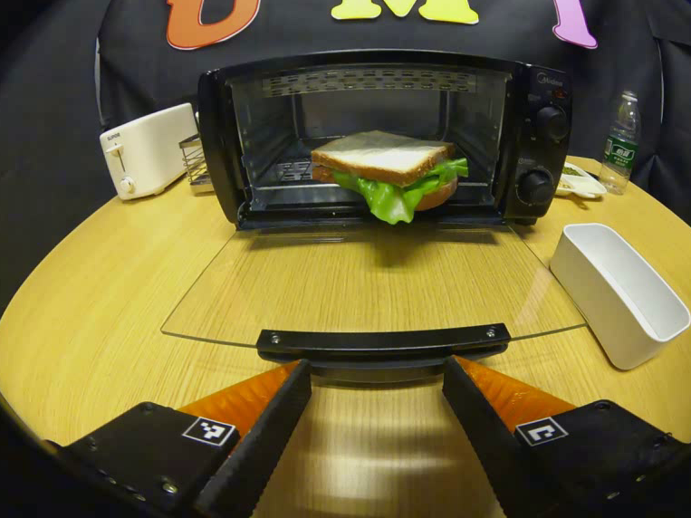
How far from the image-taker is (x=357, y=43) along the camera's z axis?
43.4 centimetres

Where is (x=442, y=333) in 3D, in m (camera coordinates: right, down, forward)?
(0.051, 0.047, 0.146)

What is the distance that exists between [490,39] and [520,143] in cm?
49.2

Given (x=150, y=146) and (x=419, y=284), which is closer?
(x=419, y=284)

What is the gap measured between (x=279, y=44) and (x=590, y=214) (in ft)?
2.205

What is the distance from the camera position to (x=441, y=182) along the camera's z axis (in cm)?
22.9

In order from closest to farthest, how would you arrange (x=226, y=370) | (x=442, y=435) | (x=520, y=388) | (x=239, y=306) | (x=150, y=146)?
1. (x=520, y=388)
2. (x=442, y=435)
3. (x=226, y=370)
4. (x=239, y=306)
5. (x=150, y=146)

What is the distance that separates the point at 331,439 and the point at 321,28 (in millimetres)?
711

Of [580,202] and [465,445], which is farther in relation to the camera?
[580,202]

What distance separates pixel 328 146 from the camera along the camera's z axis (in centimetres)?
25.8

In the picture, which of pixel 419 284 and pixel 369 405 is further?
pixel 419 284

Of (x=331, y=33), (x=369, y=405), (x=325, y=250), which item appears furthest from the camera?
(x=331, y=33)

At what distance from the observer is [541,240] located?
248 millimetres

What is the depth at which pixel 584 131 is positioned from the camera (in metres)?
0.485

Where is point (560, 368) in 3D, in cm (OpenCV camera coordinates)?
(13.8, 8.6, 14.0)

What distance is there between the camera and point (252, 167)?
26.7 centimetres

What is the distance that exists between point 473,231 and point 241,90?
274 mm

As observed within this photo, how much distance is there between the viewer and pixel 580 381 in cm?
12.6

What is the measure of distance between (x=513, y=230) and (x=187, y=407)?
318 mm

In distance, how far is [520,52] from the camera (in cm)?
39.2

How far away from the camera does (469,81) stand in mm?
229

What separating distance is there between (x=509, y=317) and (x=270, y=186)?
0.264m

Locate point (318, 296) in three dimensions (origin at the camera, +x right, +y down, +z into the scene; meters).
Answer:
(-0.021, 0.033, 0.222)
